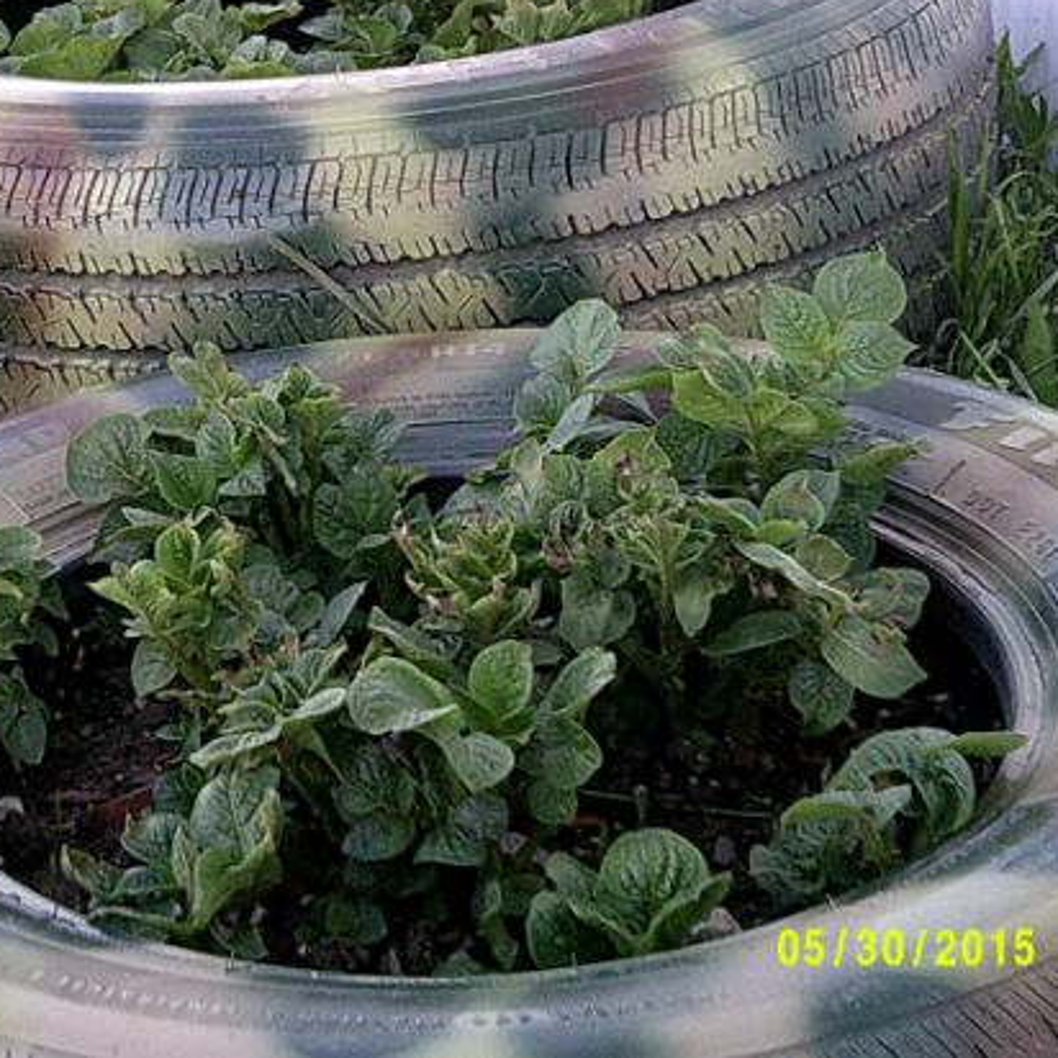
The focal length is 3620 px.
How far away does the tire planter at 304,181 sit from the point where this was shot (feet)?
6
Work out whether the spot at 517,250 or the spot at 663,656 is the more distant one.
spot at 517,250
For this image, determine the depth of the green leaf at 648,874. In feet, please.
4
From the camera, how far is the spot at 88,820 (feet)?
5
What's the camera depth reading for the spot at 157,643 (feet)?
5
